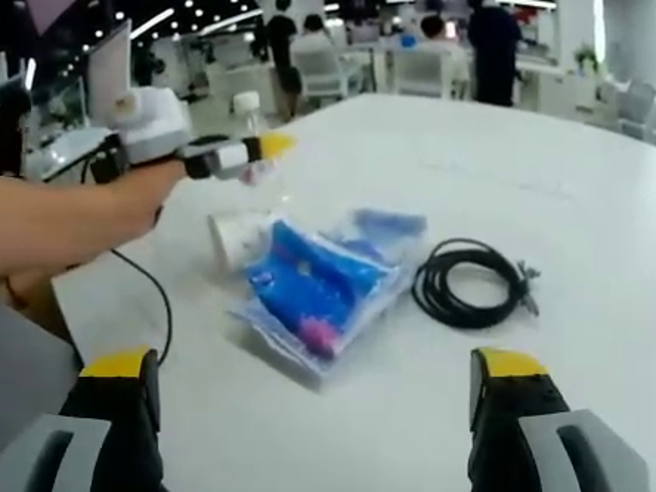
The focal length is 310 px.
the white cup at pixel x=237, y=235 observed depth: 30.8 cm.
the bottle at pixel x=250, y=110 z-depth: 34.3 cm.
range the bottle at pixel x=250, y=110 to the blue plastic packet at pixel x=318, y=290: 22.9 cm.
the spot at x=266, y=368-to-spot at x=285, y=90 depth gap: 315.3 cm.
camera-to-blue plastic packet at pixel x=318, y=290 distance: 27.3 cm.
